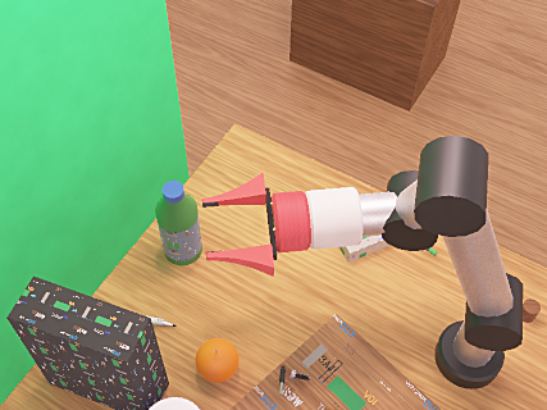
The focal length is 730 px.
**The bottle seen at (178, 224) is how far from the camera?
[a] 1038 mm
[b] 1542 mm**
[a]

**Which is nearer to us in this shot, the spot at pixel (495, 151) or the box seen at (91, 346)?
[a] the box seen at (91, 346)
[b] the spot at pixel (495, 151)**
[a]

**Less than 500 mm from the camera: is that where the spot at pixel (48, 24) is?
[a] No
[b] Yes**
[a]

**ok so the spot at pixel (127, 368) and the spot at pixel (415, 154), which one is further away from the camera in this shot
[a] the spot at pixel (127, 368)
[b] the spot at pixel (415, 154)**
[b]

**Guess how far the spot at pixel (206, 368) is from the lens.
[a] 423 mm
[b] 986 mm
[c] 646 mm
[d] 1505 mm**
[b]

